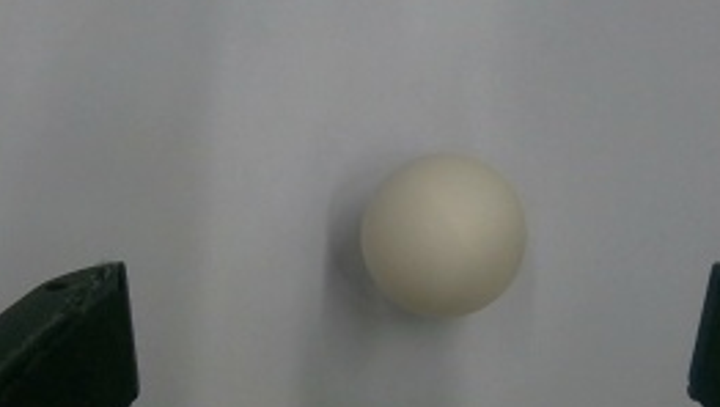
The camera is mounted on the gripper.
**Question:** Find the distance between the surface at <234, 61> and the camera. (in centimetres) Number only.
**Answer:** 17.8

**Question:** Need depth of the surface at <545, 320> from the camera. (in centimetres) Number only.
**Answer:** 16.7

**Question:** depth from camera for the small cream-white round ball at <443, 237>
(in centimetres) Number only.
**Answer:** 13.1

